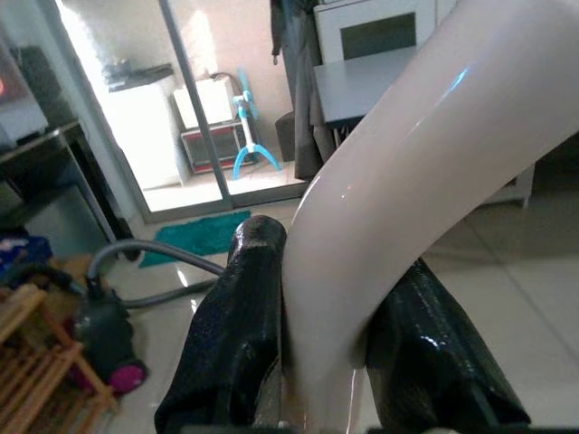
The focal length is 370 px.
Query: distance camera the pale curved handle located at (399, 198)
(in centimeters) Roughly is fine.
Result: approx. 6 centimeters
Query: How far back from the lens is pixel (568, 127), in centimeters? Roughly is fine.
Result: approx. 6 centimeters
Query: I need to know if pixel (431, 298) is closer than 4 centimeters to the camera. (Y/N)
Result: N
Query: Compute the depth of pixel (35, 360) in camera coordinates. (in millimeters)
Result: approx. 868 millimeters
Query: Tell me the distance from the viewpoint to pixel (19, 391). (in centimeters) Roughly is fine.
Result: approx. 83 centimeters
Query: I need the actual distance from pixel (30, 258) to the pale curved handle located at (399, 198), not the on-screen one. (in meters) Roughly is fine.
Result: approx. 1.19 meters
